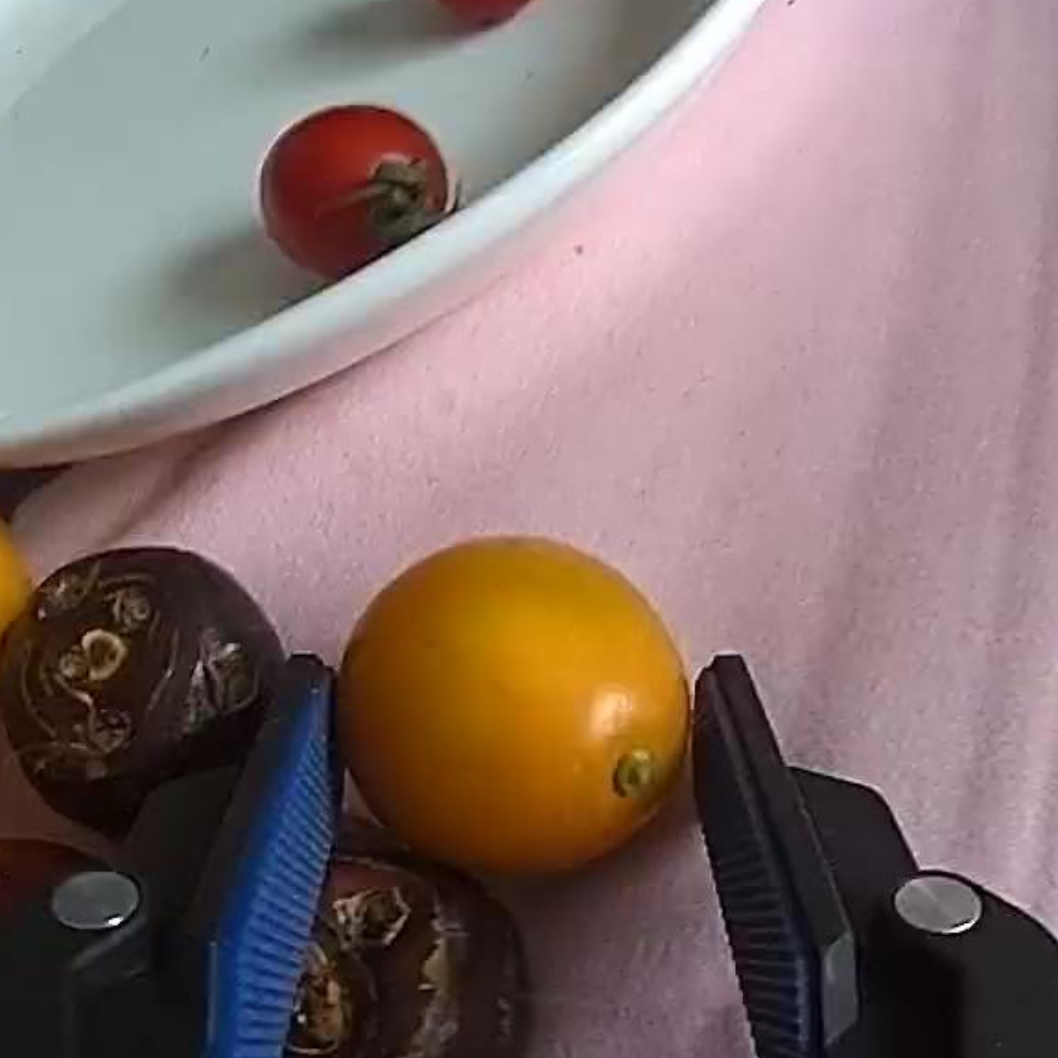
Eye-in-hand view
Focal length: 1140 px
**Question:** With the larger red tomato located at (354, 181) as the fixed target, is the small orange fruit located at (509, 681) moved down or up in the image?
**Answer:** up

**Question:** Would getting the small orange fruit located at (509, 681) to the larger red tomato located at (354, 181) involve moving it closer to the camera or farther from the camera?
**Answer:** farther

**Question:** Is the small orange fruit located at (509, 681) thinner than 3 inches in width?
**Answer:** yes

